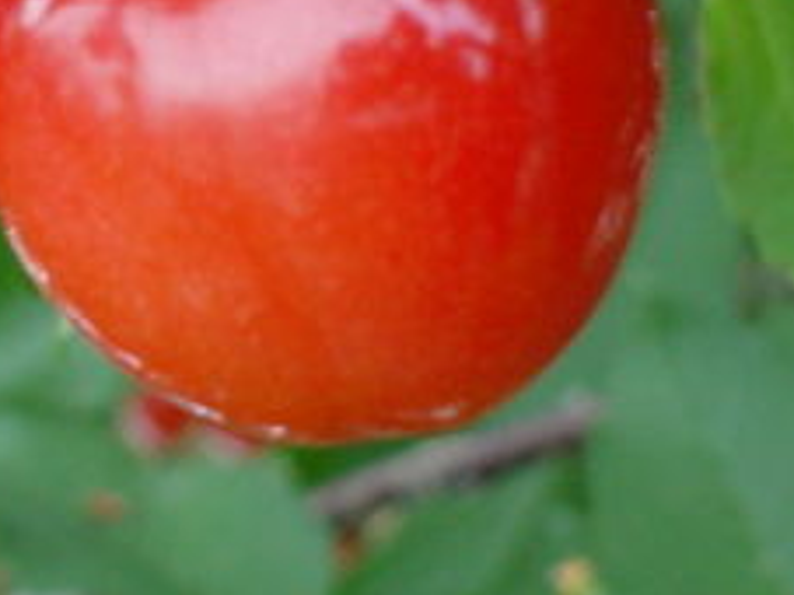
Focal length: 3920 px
The red cherry at (334,117) has a depth from the camera of 5.1 inches.
